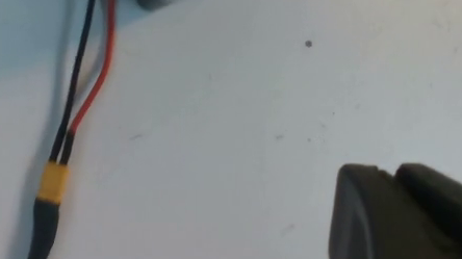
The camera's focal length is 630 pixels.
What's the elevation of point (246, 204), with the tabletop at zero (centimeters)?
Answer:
It's 0.0 centimeters up.
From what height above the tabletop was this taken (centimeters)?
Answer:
The camera is at 27.6 centimeters.
